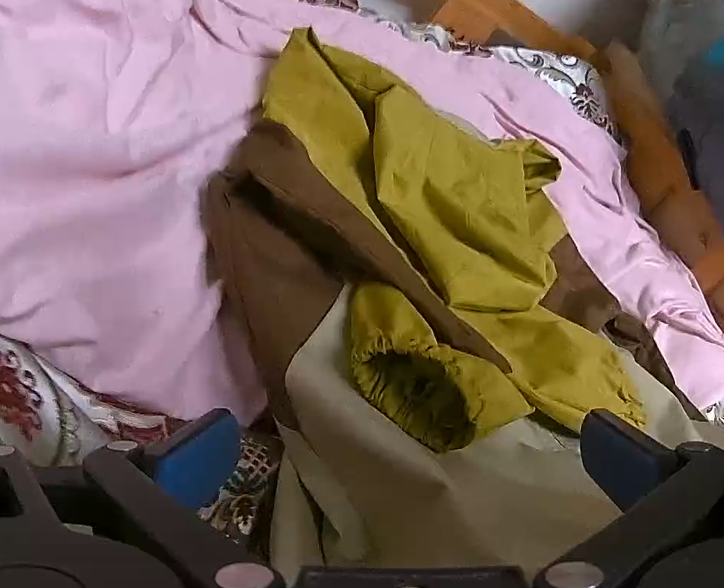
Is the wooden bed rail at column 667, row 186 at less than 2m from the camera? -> Yes.
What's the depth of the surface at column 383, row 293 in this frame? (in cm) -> 37.2cm.
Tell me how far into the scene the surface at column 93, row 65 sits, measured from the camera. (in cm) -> 29.5cm.
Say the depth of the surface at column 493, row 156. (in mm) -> 623mm.
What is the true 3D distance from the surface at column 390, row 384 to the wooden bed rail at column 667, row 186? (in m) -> 0.738m.
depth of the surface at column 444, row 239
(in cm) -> 49.9cm.
